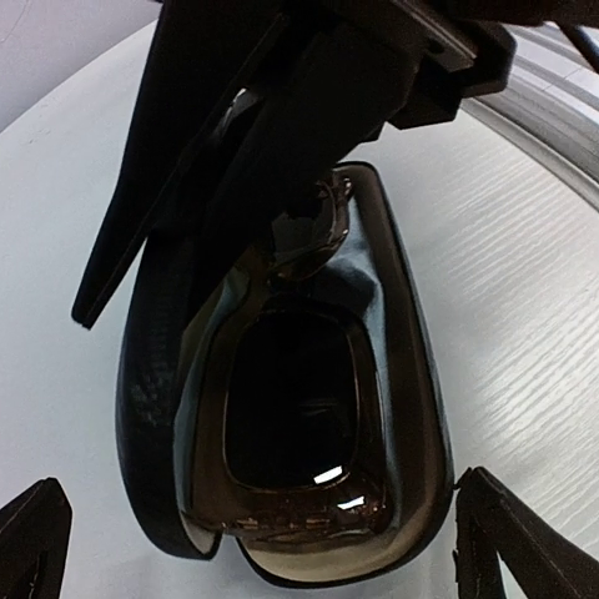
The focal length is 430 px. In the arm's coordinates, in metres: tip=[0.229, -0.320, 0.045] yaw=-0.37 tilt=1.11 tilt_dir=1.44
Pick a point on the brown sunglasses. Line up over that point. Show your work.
Brown sunglasses: pixel (297, 406)
Going straight down, the gripper lands at: (245, 511)
Error right in the image ≈ 0.015 m
Error up in the image ≈ 0.024 m
Image right, in the arm's axes = (cos(yaw), sin(yaw)) = (cos(-0.37), sin(-0.37)) = (0.932, -0.362)
Image up, in the arm's axes = (-sin(yaw), cos(yaw)) = (0.362, 0.932)
Move = error right · image right + error up · image up = 0.015 · (0.932, -0.362) + 0.024 · (0.362, 0.932) = (0.023, 0.017) m
Goal = tip + move = (0.229, -0.320) + (0.023, 0.017) = (0.252, -0.303) m
Length of the move = √(0.023² + 0.017²) = 0.029 m
Lined up to begin with (within 0.02 m)? 0.029 ≥ 0.02, so no
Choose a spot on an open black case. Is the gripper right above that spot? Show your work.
Open black case: pixel (414, 413)
Going straight down, the gripper lands at: (245, 511)
Error right in the image ≈ 0.043 m
Error up in the image ≈ 0.020 m
Image right, in the arm's axes = (cos(yaw), sin(yaw)) = (cos(-0.37), sin(-0.37)) = (0.932, -0.362)
Image up, in the arm's axes = (-sin(yaw), cos(yaw)) = (0.362, 0.932)
Move = error right · image right + error up · image up = 0.043 · (0.932, -0.362) + 0.020 · (0.362, 0.932) = (0.047, 0.003) m
Goal = tip + move = (0.229, -0.320) + (0.047, 0.003) = (0.276, -0.317) m
Length of the move = √(0.047² + 0.003²) = 0.047 m
Lined up (within 0.02 m)? 0.047 ≥ 0.02, so no
